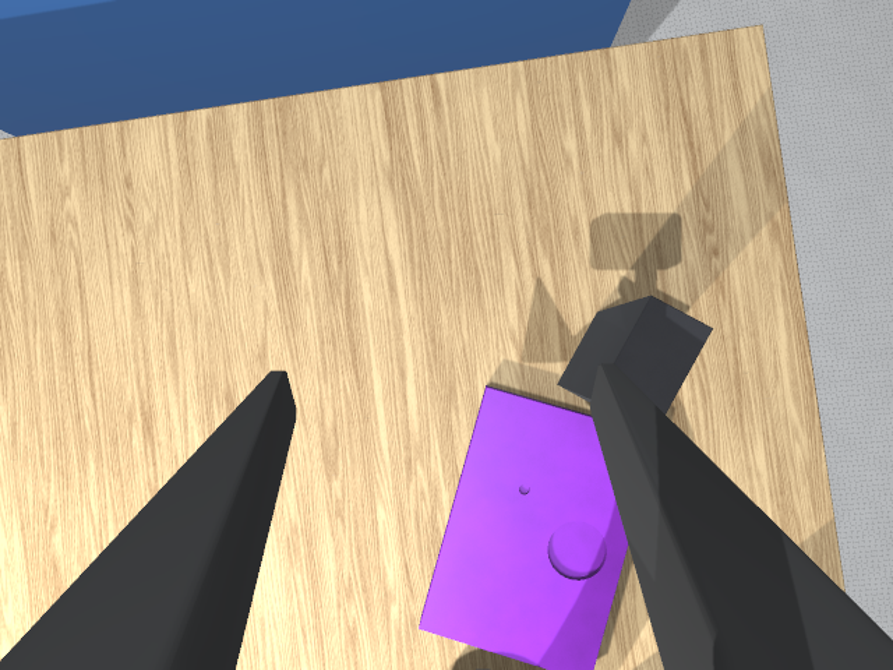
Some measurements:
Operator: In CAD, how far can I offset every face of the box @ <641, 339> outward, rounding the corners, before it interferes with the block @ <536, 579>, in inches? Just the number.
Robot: 0.3
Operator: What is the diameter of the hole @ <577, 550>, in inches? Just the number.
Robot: 1.9
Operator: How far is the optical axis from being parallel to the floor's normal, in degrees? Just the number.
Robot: 3
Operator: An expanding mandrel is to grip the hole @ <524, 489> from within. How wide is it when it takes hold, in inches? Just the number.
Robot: 0.3
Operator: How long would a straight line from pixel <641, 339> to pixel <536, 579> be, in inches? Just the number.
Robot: 9.4
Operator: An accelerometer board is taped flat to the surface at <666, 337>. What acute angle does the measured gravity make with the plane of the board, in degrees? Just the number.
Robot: 90
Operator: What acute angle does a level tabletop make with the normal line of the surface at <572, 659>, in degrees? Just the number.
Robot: 90
